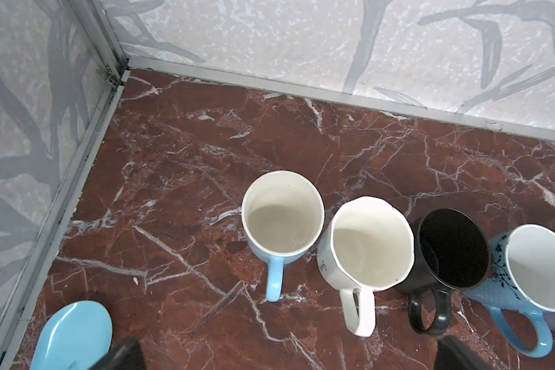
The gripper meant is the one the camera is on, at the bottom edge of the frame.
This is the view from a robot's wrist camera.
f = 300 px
1. is the light-blue mug at <538, 247> on the gripper's right side
a. No
b. Yes
b. Yes
2. Could you tell me how far to the left or right the white mug at <365, 255> is from the fingers?
a. 8.9 cm to the left
b. 8.9 cm to the right
b. 8.9 cm to the right
3. How far away along the pointing direction is the light-blue mug at <538, 247> from the gripper fingertips?
a. 12.6 cm
b. 7.8 cm
c. 20.2 cm
d. 4.9 cm
c. 20.2 cm
4. If we only count the gripper's forward direction, how far is the white mug at <365, 255> from the fingertips?
a. 4.8 cm
b. 10.1 cm
c. 21.0 cm
d. 2.3 cm
c. 21.0 cm
